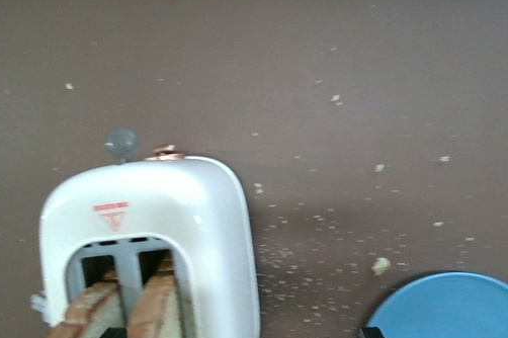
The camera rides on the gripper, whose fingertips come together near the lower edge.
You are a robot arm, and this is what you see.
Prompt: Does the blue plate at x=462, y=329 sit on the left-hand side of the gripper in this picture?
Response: no

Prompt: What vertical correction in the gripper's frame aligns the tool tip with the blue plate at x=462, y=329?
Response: 4.4 inches down

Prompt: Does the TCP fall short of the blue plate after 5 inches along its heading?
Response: yes

